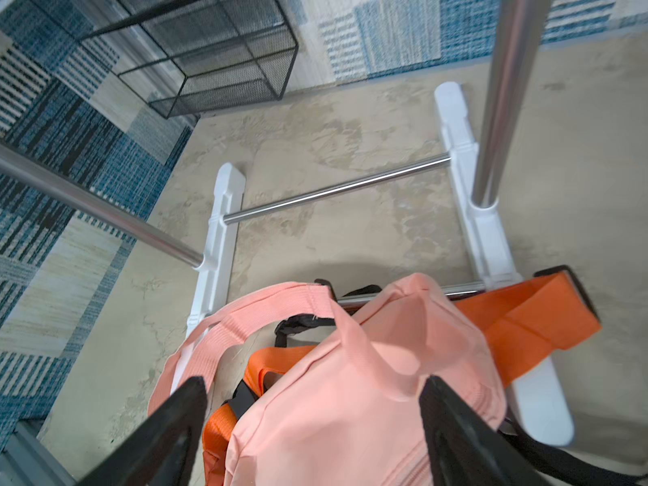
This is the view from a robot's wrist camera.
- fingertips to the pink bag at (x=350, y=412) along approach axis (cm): 9
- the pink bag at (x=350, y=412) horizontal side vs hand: right
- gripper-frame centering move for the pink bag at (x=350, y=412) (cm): 3 right and 15 down
